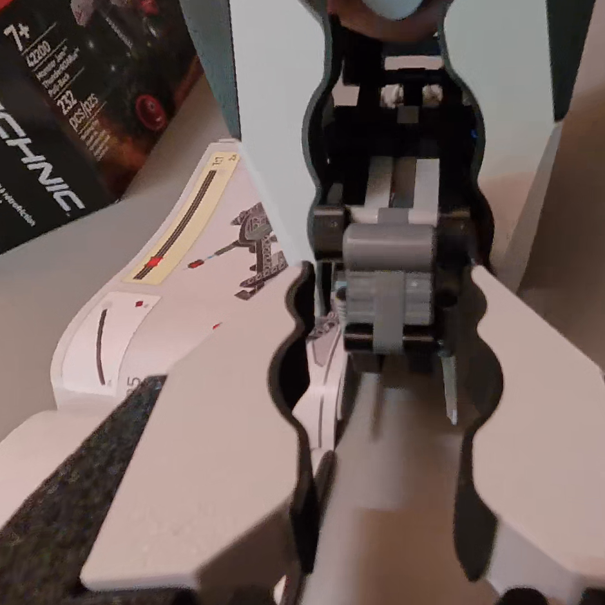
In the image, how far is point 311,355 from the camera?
21.1 cm

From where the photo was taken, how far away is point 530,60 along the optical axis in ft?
0.41

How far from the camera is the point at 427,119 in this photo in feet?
0.59

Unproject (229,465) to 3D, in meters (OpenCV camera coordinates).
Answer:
(-0.010, 0.024, 0.079)

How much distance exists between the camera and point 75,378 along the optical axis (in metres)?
0.24

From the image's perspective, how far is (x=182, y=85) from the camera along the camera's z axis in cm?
38.6

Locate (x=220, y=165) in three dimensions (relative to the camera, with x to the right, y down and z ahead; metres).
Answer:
(-0.044, -0.081, 0.327)

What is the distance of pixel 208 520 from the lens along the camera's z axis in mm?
71

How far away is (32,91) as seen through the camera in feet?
0.92

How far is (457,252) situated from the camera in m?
0.13

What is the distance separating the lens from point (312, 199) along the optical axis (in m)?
0.16
